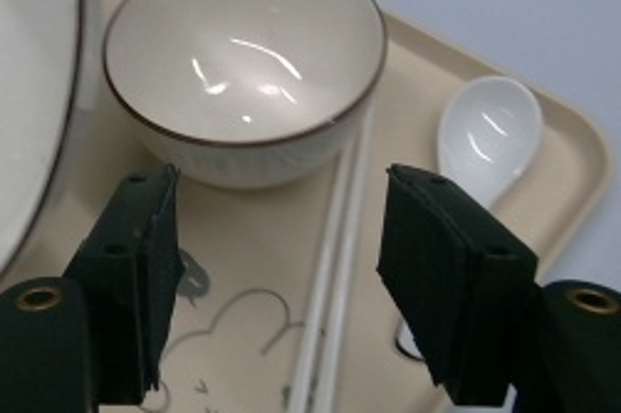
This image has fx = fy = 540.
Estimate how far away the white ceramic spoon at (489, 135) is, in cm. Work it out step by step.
Physical span ≈ 4.3 cm
Edge pixels: (451, 101), (525, 167)
Span in the image = sqrt((525 - 451)^2 + (167 - 101)^2) = 99 px
Distance = focal length * physical span / span in the image = 540 * 4.3 / 99 = 23.5 cm
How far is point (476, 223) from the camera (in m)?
0.080
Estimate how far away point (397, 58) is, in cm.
29.1
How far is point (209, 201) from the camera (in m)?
0.254
